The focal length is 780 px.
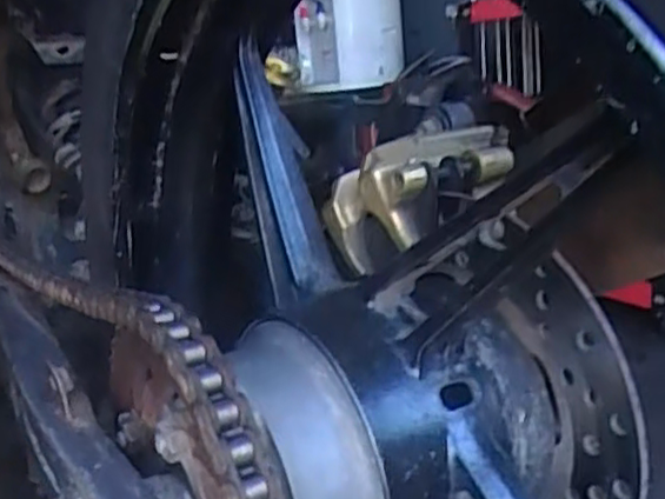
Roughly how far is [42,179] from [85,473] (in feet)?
1.386

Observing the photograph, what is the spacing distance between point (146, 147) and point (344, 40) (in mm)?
1816

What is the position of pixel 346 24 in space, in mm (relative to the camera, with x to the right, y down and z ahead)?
(37, -610, 2144)

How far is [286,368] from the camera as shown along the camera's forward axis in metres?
0.306

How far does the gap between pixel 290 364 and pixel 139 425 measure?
0.070 m

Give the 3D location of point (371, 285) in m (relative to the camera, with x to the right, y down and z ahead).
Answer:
(0.016, 0.015, 0.322)

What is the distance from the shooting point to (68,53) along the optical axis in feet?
1.822

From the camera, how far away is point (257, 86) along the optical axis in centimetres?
37.9

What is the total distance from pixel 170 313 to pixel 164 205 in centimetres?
20.9

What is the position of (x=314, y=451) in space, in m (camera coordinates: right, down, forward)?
(-0.006, 0.074, 0.283)

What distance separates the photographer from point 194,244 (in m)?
0.505

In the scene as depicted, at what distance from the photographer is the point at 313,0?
2164 millimetres

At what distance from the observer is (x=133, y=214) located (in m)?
0.482

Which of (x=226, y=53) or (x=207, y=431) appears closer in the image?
(x=207, y=431)

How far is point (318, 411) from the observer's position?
0.293m

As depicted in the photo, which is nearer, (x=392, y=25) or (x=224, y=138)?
(x=224, y=138)

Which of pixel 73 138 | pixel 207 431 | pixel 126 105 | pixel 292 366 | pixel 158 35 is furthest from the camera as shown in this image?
pixel 73 138

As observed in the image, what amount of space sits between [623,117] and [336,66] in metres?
2.111

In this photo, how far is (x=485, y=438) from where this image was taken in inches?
11.66

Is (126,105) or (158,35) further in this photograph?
(126,105)

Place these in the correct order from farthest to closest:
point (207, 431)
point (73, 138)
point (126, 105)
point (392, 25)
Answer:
1. point (392, 25)
2. point (73, 138)
3. point (126, 105)
4. point (207, 431)

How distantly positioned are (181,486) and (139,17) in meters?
0.225

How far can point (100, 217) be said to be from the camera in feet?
1.611
